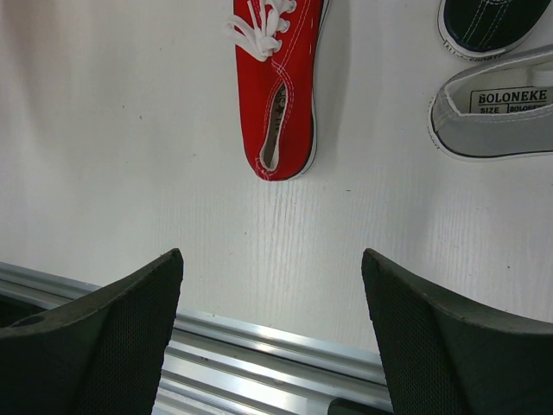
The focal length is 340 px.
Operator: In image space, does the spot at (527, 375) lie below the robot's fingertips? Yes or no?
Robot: Yes
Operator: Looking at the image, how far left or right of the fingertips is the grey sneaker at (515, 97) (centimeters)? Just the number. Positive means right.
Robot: +16.9
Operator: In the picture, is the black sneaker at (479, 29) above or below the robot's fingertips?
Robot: Above
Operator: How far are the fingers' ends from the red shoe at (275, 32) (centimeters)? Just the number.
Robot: 18.6
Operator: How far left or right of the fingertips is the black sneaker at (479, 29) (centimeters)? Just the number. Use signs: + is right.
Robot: +12.9
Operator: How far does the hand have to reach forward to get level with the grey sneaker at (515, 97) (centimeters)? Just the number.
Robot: 12.7
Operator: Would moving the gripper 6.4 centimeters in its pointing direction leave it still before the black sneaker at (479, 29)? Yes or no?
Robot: Yes
